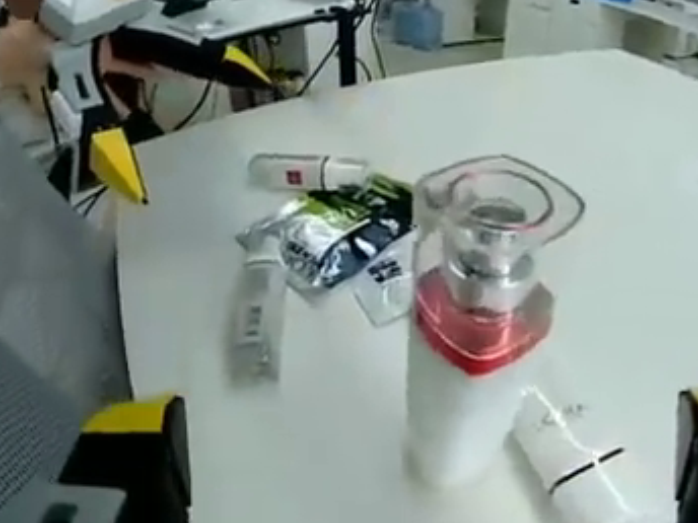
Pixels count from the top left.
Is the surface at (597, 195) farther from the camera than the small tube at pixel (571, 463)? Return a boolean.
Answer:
true
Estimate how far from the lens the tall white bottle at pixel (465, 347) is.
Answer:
115 mm
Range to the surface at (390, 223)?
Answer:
356 mm
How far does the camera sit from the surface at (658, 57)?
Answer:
2264 mm
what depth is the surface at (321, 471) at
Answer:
210 mm
